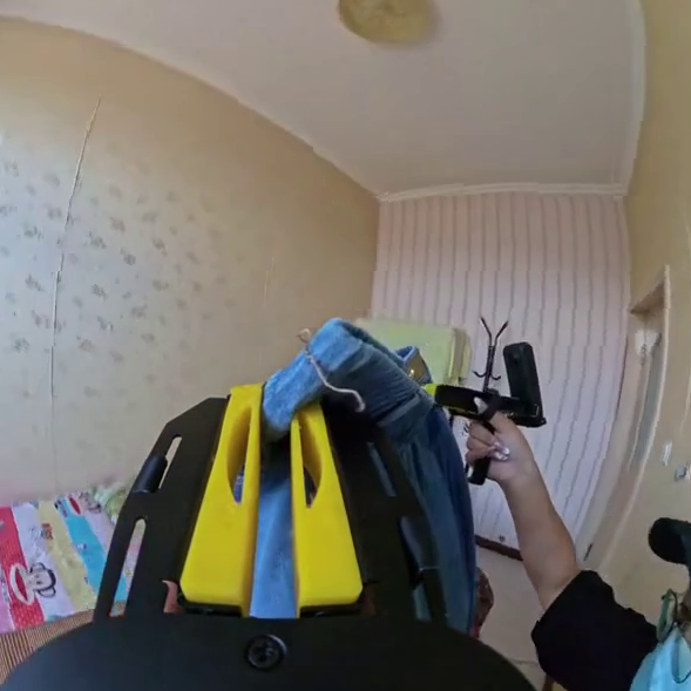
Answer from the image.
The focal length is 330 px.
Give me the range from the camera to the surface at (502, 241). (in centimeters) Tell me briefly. The surface at (502, 241) appears at a camera distance of 266.3 cm.
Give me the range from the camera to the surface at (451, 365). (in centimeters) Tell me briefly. The surface at (451, 365) appears at a camera distance of 243.0 cm.
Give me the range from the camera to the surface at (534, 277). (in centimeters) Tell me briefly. The surface at (534, 277) appears at a camera distance of 248.6 cm.
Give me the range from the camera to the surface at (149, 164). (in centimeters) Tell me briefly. The surface at (149, 164) appears at a camera distance of 142.7 cm.
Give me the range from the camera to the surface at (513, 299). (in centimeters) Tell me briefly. The surface at (513, 299) appears at a camera distance of 256.6 cm.
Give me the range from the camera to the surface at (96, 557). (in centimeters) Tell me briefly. The surface at (96, 557) appears at a camera distance of 79.9 cm.
